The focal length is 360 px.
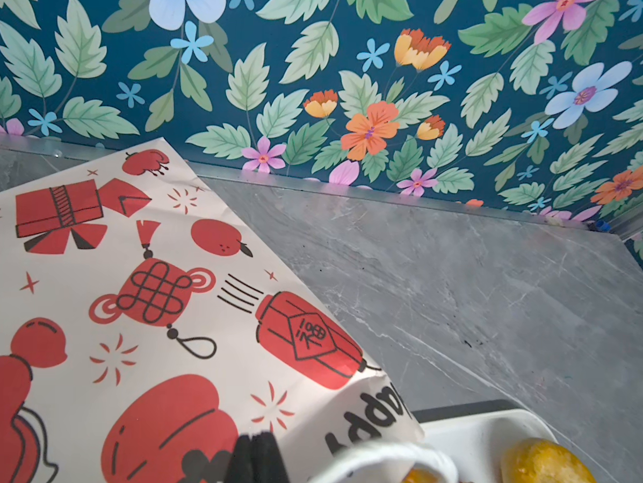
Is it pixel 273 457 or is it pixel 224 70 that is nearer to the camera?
pixel 273 457

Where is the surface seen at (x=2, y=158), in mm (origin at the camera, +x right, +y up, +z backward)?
(-324, 80, -315)

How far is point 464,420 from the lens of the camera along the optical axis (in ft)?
1.27

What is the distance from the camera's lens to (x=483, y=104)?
1.611 ft

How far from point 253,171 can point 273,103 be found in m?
0.09

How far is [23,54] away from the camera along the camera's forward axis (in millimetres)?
298

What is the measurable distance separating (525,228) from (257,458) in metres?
0.66

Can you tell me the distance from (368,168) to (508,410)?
1.037 ft

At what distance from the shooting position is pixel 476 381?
43.1 centimetres

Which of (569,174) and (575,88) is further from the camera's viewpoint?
(569,174)

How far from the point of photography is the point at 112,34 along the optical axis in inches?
12.20

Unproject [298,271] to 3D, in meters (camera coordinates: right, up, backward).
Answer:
(-0.029, -0.032, -0.402)

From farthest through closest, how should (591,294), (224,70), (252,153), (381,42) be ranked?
(591,294), (252,153), (381,42), (224,70)

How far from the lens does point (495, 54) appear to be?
0.44 metres

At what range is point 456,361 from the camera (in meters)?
0.43

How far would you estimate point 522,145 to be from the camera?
570 mm

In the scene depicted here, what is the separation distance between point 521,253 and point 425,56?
1.095ft

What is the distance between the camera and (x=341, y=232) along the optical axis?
18.30 inches

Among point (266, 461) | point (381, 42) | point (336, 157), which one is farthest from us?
point (336, 157)

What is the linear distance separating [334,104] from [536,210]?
1.515ft

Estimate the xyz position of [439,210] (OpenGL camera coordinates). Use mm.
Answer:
(169, 42, -578)

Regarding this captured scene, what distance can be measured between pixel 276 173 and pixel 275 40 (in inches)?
6.65

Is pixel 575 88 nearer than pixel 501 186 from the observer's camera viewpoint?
Yes
